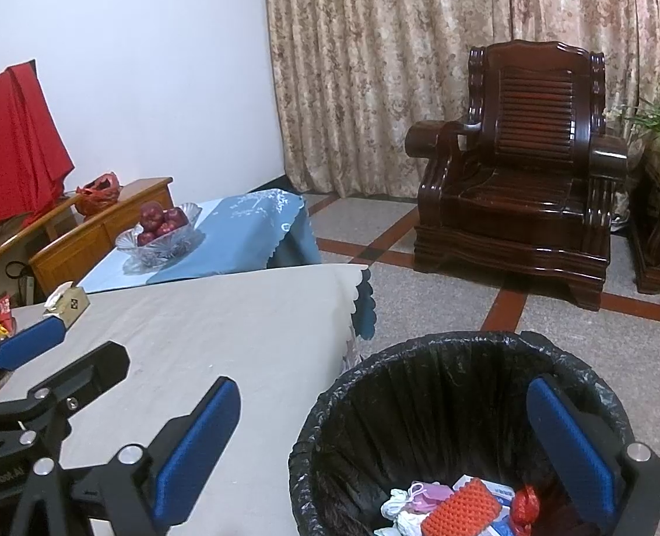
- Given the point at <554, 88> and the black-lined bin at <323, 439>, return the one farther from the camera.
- The point at <554, 88>.
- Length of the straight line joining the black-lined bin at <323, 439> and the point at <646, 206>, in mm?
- Roughly 1732 millimeters.
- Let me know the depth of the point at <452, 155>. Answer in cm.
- Roughly 134.9 centimeters.
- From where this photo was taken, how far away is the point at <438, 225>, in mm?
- Roughly 1381 millimeters.
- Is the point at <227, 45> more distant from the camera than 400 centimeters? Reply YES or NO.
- NO.
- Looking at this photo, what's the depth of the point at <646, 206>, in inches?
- Roughly 45.6 inches.
